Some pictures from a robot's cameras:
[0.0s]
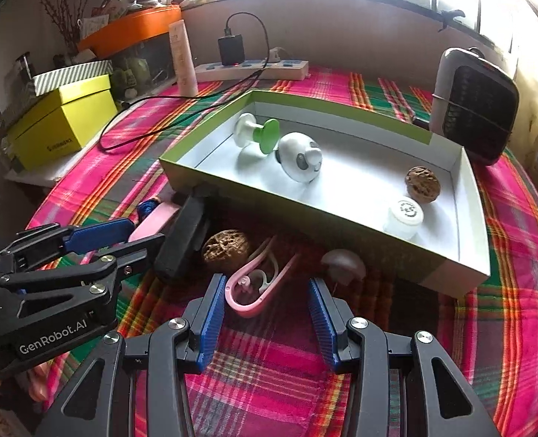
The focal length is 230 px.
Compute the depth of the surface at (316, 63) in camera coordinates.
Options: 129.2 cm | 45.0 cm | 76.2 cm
45.0 cm
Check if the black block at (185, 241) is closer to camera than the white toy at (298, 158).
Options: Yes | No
Yes
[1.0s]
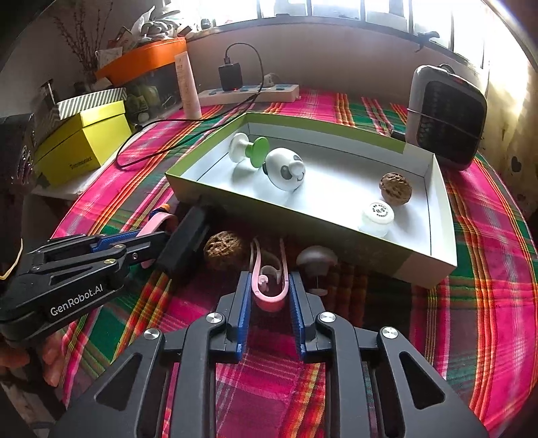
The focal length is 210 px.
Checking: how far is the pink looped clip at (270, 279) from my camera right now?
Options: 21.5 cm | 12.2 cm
12.2 cm
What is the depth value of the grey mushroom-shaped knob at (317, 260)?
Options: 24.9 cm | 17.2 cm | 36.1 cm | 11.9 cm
11.9 cm
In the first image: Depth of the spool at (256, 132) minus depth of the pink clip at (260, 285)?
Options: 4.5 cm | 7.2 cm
7.2 cm
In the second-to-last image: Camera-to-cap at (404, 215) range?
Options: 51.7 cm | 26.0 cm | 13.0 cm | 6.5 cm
13.0 cm
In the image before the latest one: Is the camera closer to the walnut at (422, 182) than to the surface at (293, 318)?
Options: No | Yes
No
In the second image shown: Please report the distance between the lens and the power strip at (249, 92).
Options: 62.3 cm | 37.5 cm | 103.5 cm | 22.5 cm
37.5 cm
